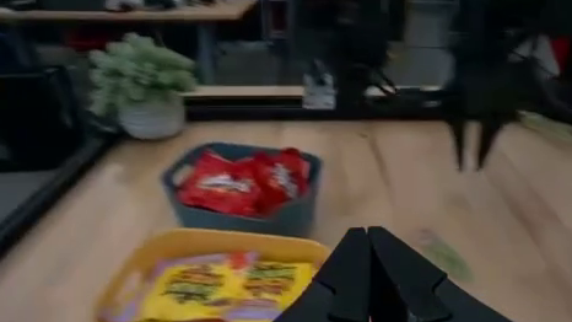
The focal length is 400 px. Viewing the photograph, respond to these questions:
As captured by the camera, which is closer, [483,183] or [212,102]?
[483,183]

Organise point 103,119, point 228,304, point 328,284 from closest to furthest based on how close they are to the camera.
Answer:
point 328,284, point 228,304, point 103,119

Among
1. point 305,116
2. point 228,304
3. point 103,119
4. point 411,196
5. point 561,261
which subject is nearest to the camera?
point 228,304

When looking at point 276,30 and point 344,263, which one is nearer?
point 344,263

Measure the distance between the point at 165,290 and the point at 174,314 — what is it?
0.082 ft

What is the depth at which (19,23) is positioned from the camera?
2.477m

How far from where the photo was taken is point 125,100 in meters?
0.569

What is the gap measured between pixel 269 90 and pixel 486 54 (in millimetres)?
448

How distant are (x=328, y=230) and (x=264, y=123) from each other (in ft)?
0.989

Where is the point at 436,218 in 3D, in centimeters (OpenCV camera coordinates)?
(16.6, 6.3, 42.3)

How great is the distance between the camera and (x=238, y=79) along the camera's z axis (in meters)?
3.247

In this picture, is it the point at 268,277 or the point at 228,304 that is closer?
the point at 228,304

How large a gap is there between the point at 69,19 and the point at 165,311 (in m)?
2.394

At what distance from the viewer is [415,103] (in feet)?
2.160

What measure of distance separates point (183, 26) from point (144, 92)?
2107 mm

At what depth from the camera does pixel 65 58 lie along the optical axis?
316.7cm

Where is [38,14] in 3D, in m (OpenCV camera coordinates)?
(-1.307, -0.777, 2.263)

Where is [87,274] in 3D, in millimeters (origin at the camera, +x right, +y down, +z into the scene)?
(-179, 103, 373)

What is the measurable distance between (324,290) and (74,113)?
2479 mm

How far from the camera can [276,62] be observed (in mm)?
3519

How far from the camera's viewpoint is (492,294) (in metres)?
0.322

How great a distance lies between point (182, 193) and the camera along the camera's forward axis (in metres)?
0.404

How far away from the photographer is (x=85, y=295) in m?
0.351
